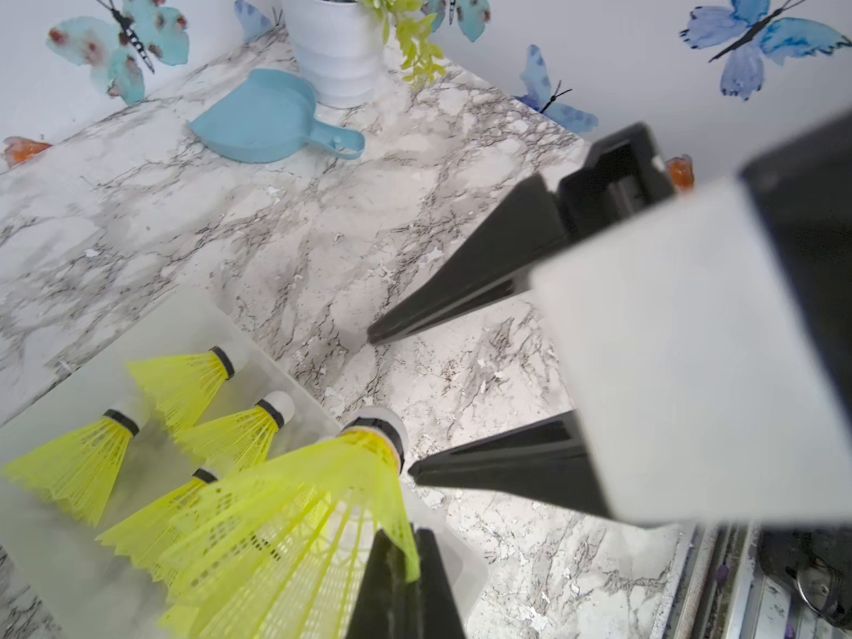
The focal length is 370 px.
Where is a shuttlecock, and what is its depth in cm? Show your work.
Position in the image: (181, 382)
Opposite edges: (152, 399), (237, 345)
Span in the image = sqrt((237 - 152)^2 + (399 - 345)^2) = 101 px
Real span ≈ 7.8 cm
Distance = focal length * real span / span in the image = 370 * 7.8 / 101 = 28.6 cm
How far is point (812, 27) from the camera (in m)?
0.360
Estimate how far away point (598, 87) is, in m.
0.501
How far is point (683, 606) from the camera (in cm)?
28.4
